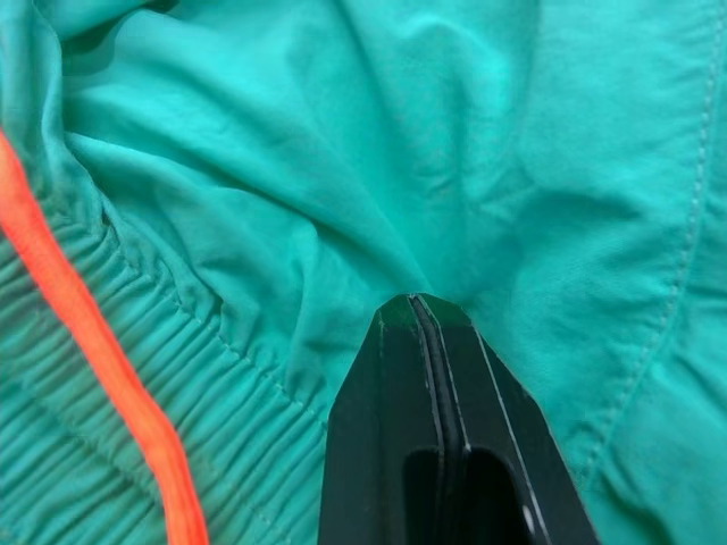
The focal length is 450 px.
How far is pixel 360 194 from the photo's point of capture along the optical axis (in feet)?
0.314

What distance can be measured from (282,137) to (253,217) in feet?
0.061

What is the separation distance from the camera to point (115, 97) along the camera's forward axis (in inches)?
3.96

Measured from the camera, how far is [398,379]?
6.6 cm

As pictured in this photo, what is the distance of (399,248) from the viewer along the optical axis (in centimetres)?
9.6

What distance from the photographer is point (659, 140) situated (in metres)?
0.080

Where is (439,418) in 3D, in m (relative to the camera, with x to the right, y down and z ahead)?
(0.011, 0.020, 0.061)

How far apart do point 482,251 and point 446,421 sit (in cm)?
4.3

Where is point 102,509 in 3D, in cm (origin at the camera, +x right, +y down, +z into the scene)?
(-4.3, 3.9, 7.3)

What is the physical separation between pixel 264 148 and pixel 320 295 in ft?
0.114

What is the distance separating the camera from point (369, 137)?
101 mm

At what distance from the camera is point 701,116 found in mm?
78

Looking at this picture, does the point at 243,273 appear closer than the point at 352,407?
No

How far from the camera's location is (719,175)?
0.075 m

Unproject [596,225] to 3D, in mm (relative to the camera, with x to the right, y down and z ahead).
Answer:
(43, -9, 82)

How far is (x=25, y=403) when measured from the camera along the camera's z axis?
7.5cm

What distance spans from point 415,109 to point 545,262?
0.044m

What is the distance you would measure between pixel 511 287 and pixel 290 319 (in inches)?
1.81

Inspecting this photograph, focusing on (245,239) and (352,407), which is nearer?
(352,407)
